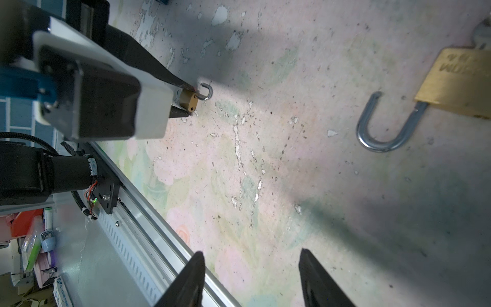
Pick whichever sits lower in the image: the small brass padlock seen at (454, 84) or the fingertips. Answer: the fingertips
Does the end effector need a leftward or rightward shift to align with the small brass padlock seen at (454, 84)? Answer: right
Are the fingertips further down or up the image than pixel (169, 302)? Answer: up
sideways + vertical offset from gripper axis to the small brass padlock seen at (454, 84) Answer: right 0.109 m / up 0.080 m
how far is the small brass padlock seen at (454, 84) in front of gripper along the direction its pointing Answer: 0.035 m
